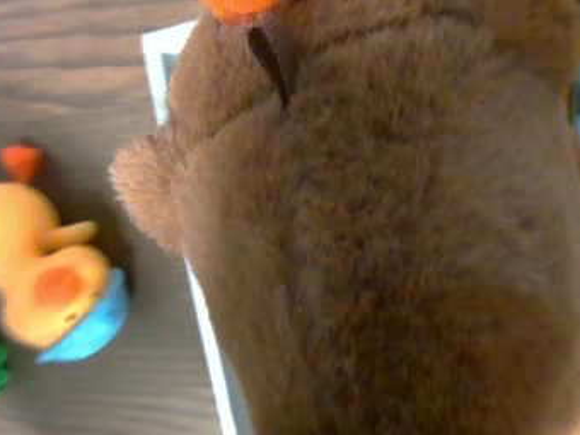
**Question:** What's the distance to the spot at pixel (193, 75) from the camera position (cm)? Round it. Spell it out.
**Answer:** Eight centimetres.

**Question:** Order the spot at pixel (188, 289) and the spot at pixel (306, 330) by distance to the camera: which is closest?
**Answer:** The spot at pixel (306, 330).

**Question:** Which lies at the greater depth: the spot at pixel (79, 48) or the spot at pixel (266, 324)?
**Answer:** The spot at pixel (79, 48).

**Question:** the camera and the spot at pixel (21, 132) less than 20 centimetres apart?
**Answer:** No.

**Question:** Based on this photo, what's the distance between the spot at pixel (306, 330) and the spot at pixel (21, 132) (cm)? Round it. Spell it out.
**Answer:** Thirty centimetres.

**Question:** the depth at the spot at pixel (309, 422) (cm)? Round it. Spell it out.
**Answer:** Six centimetres.

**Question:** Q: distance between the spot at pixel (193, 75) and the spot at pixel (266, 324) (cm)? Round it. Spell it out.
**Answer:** Four centimetres.

